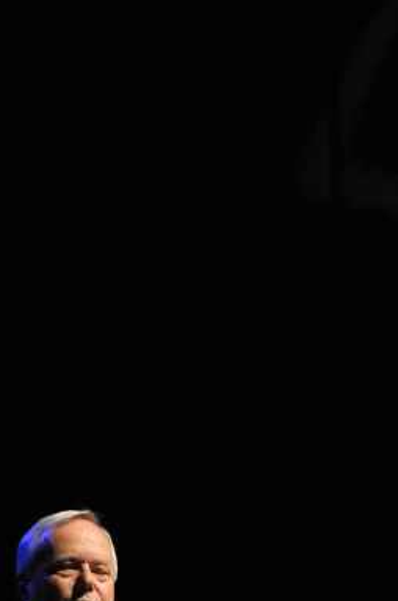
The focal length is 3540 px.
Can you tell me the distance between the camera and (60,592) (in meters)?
9.41

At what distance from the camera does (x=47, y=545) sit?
9.51m

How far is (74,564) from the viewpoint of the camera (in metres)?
9.45

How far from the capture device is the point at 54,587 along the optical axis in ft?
30.9

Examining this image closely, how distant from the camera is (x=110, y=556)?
9.63 metres
